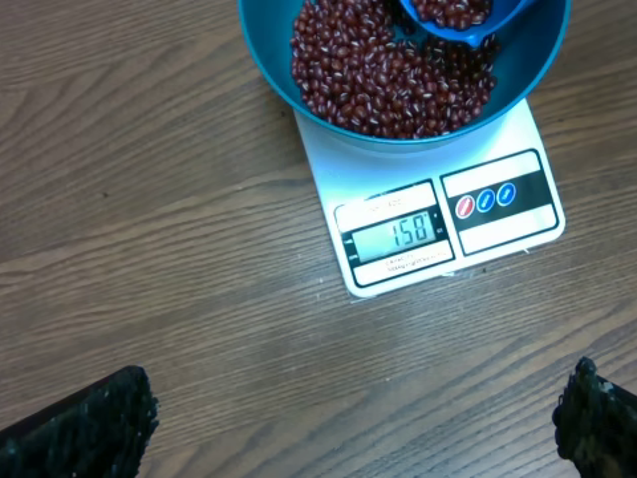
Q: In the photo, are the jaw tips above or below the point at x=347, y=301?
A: Below
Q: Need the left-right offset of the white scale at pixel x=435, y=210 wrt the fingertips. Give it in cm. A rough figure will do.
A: Right: 5 centimeters
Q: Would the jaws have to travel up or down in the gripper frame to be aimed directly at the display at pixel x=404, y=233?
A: Down
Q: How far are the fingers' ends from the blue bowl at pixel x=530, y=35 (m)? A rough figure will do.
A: 0.22 meters
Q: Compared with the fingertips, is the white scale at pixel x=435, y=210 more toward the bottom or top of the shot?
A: Top
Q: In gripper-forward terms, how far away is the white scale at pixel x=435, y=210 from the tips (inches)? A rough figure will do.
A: 8 inches
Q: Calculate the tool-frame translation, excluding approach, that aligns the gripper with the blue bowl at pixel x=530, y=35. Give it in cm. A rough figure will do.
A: Right: 9 centimeters, then up: 7 centimeters
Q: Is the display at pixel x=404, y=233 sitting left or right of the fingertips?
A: Right
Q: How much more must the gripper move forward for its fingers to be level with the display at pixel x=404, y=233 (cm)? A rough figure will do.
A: 19 centimeters
